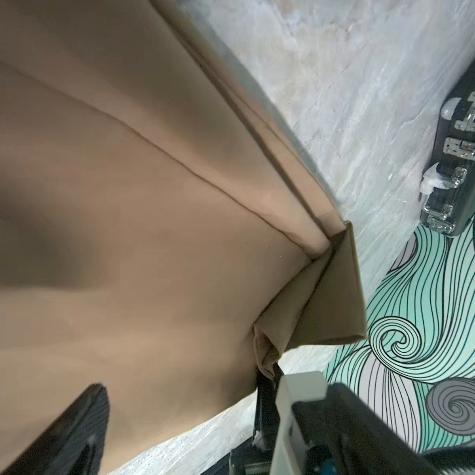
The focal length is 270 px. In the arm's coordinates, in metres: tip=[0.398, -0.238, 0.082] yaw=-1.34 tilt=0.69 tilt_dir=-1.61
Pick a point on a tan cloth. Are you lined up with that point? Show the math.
Tan cloth: at (84, 211)
Going straight down, the gripper lands at: (142, 289)
Gap right in the image ~ -0.013 m
Gap up in the image ~ 0.045 m
Image right, in the arm's axes = (cos(yaw), sin(yaw)) = (cos(-1.34), sin(-1.34)) = (0.229, -0.973)
Image up, in the arm's axes = (-sin(yaw), cos(yaw)) = (0.973, 0.229)
Move = gap right * image right + gap up * image up = -0.013 * (0.229, -0.973) + 0.045 * (0.973, 0.229) = (0.041, 0.023) m
Goal = tip + move = (0.398, -0.238) + (0.041, 0.023) = (0.439, -0.215) m
Length of the move = sqrt(0.041**2 + 0.023**2) = 0.047 m
Lined up (within 0.02 m)? 0.047 >= 0.02, so no
